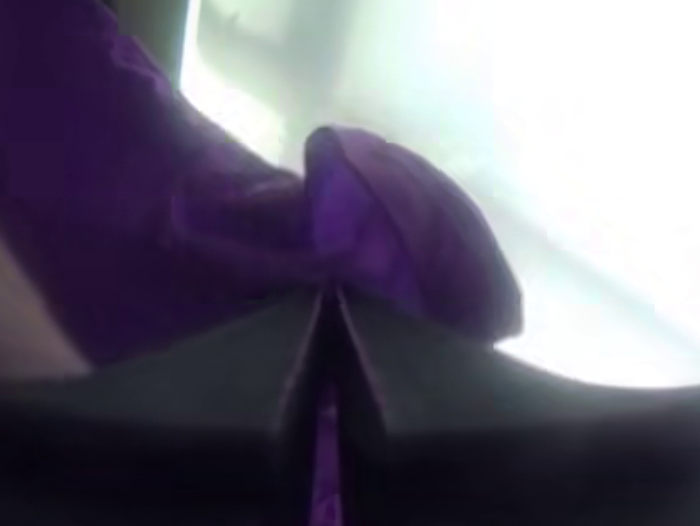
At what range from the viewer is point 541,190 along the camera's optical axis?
0.817m

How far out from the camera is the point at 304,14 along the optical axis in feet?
3.411

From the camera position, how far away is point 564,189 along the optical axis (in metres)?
0.789

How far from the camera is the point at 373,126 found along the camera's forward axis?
3.304 ft

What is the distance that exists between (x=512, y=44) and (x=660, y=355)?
50.7cm

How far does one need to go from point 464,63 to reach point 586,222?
1.006 feet

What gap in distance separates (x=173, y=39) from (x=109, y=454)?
154.8 centimetres

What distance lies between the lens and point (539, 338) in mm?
863

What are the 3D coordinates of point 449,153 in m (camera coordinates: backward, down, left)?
(-0.912, -0.174, -0.161)

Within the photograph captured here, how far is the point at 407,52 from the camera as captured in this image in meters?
0.904

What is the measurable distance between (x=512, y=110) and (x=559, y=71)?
3.84 inches

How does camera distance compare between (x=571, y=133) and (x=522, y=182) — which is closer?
(x=571, y=133)

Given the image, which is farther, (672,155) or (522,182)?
(522,182)

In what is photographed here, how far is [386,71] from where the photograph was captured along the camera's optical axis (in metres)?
0.948

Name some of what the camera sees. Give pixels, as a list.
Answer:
- shirt (98,172)

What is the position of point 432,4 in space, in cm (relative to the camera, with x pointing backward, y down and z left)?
(-83.8, -40.3, -13.3)

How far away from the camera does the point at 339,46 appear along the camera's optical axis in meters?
1.002

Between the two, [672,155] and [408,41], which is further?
[408,41]
